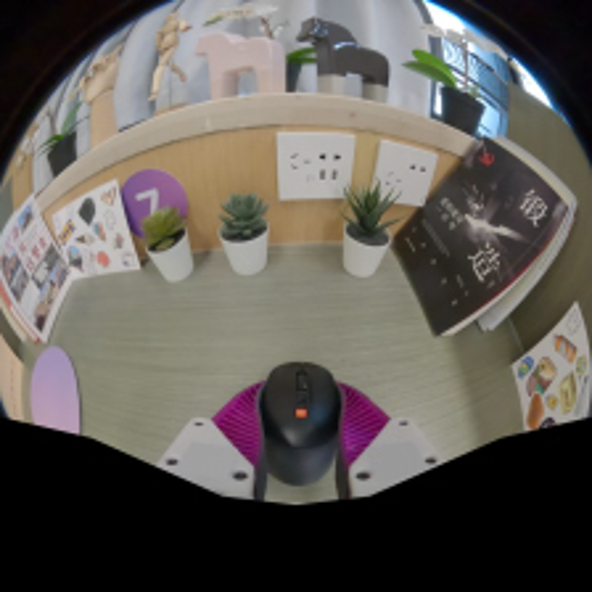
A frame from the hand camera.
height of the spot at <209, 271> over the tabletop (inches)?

Around 0.0in

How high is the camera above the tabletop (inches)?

Around 8.4in

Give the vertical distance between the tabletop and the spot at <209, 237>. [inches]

Around 1.0in

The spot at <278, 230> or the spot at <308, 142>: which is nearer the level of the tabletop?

The spot at <278, 230>

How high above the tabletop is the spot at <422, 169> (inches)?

Around 5.2in

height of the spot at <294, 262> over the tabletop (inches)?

Around 0.0in

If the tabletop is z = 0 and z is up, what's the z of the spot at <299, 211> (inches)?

Around 2.2in

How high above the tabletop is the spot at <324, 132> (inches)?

Around 6.5in

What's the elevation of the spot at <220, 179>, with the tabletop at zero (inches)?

Around 4.3in

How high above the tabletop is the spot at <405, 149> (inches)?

Around 6.2in

